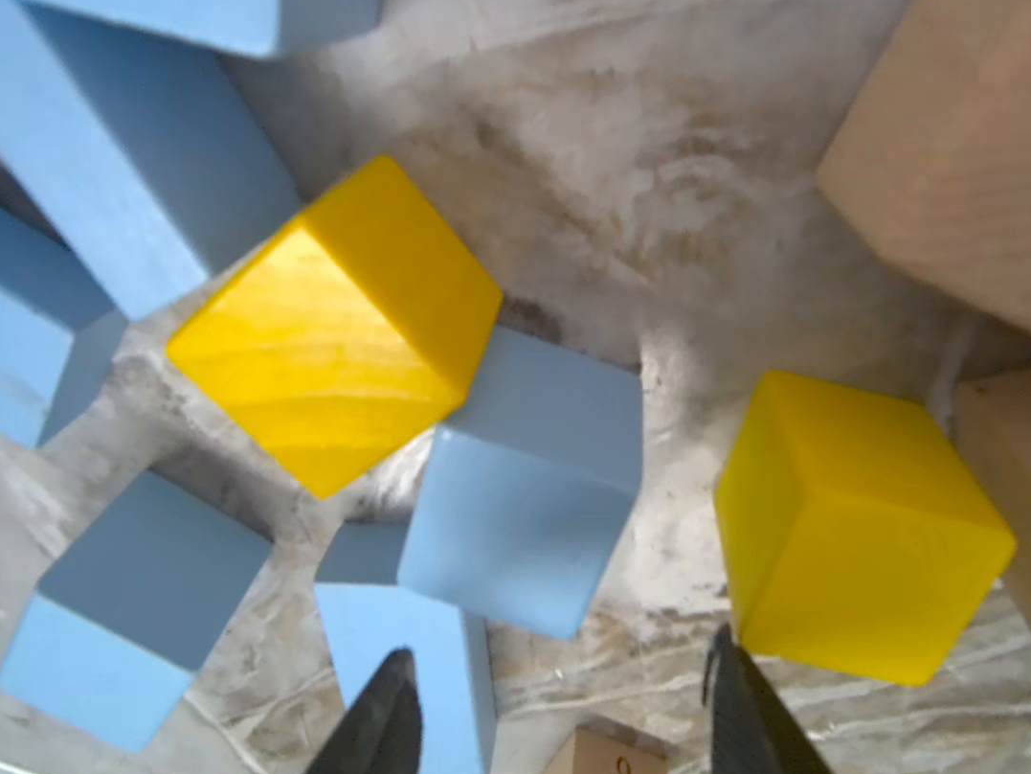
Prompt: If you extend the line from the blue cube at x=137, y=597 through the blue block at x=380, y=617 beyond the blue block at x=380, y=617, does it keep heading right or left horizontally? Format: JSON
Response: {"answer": "right"}

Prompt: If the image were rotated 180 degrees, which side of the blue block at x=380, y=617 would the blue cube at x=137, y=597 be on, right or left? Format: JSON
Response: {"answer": "right"}

